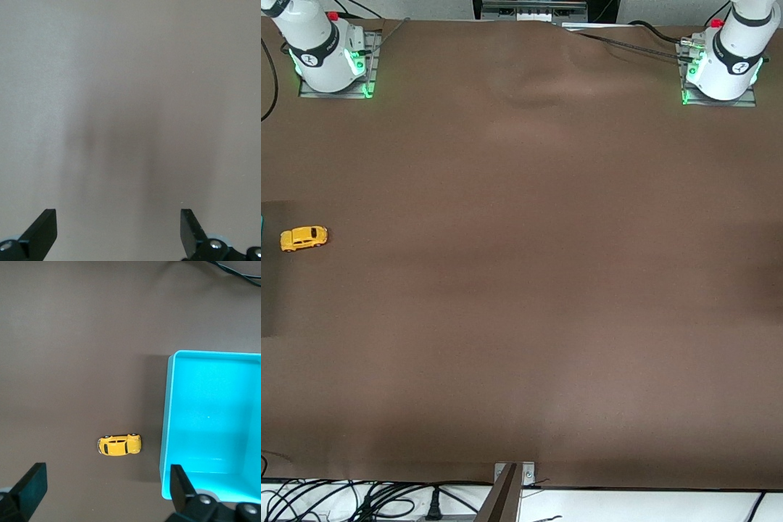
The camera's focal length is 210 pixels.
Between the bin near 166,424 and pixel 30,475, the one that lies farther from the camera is the bin near 166,424.
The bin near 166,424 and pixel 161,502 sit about 266 mm from each other.
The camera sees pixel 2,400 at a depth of 515 mm.
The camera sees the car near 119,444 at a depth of 505 mm.
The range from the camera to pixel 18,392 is 512 mm.
